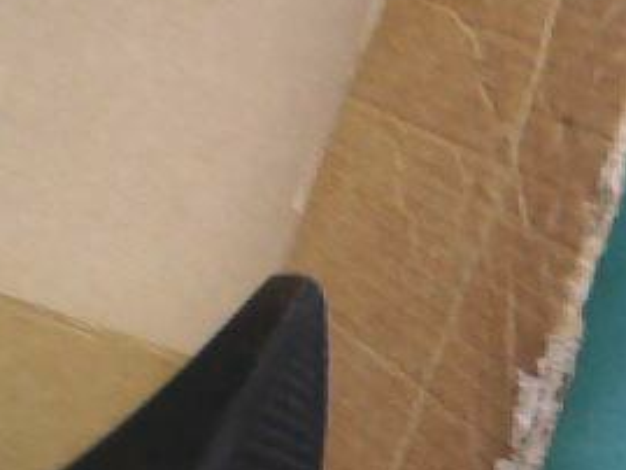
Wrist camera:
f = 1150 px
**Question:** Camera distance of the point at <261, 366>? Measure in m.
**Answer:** 0.101 m

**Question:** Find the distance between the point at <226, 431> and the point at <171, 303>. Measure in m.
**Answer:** 0.258 m

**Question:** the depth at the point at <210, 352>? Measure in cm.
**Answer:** 10.5 cm

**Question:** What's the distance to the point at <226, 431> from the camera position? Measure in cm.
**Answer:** 9.1 cm

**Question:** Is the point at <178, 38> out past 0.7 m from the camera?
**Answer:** no

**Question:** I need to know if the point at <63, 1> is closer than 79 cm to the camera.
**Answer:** yes

